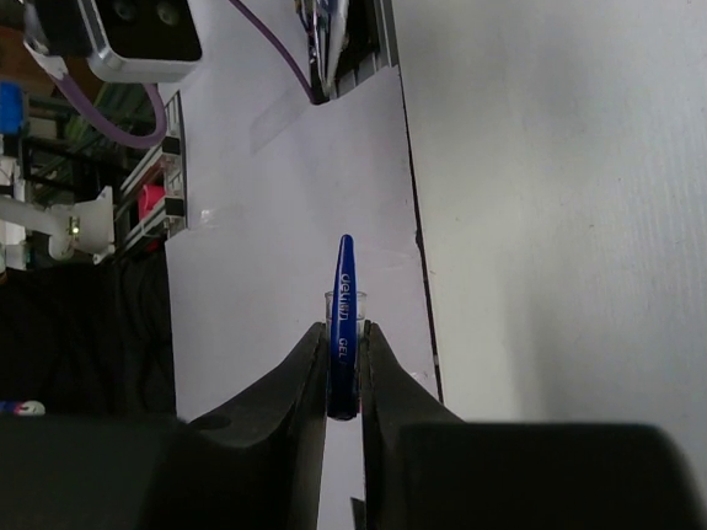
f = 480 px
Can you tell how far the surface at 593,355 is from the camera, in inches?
approx. 11.0 inches
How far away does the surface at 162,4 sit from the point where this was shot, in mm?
approx. 205 millimetres
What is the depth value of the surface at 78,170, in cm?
approx. 264.5 centimetres
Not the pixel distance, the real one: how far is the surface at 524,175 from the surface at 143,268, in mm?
approx. 854 millimetres
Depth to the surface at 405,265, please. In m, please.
approx. 0.400 metres
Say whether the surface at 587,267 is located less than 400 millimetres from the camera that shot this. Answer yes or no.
yes
